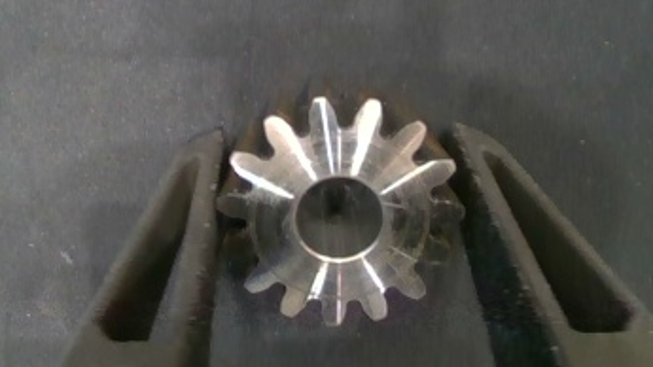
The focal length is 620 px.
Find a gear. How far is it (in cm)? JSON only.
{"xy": [339, 209], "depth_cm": 10.9}
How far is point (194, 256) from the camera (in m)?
0.087
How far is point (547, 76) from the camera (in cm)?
12.0
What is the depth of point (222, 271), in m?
0.136
